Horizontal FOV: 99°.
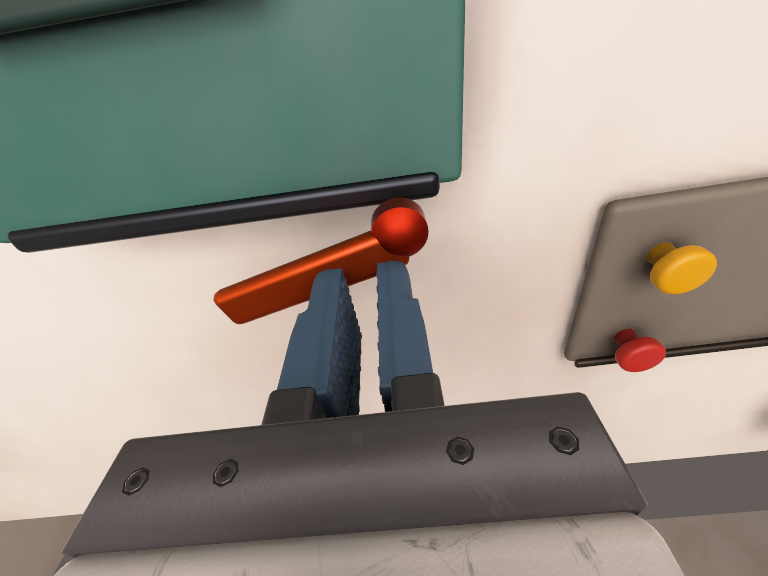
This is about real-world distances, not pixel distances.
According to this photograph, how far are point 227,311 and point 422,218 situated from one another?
0.09 m

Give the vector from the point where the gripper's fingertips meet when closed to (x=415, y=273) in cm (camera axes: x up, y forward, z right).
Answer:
(1.6, 10.6, 2.9)

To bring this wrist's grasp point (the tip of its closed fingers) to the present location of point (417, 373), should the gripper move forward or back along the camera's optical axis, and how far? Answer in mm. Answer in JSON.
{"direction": "back", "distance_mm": 52}

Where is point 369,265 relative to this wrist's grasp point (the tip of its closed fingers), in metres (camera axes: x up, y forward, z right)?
(0.014, -0.011, 0.001)

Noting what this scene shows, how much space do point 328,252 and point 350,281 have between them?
14 mm

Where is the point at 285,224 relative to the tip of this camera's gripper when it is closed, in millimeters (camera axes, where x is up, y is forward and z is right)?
(47, 79, -57)

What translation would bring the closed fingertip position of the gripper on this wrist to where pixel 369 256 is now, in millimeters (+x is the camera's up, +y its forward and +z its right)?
(17, -14, 1)

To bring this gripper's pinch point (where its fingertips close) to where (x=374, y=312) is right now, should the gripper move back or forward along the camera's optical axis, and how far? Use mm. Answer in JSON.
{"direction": "forward", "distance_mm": 129}

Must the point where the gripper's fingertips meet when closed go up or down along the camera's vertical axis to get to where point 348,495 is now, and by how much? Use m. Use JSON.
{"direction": "down", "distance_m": 0.029}

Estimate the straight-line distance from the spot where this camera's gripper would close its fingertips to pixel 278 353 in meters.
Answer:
0.18

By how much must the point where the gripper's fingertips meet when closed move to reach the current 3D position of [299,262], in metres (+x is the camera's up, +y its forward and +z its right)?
(0.015, -0.010, -0.025)

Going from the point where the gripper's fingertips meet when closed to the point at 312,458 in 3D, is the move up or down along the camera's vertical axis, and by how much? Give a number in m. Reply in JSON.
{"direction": "down", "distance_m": 0.026}

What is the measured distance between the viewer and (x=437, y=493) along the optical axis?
0.175ft

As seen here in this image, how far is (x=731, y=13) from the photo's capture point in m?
0.15

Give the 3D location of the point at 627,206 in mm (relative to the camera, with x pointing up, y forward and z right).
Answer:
(49, 197, 146)

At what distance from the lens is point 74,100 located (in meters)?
0.12

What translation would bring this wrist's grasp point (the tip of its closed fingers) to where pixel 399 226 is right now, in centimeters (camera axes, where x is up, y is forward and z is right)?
(2.6, -2.2, 1.1)

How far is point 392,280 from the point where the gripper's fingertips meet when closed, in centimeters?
2.6

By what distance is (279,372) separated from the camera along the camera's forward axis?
303 millimetres
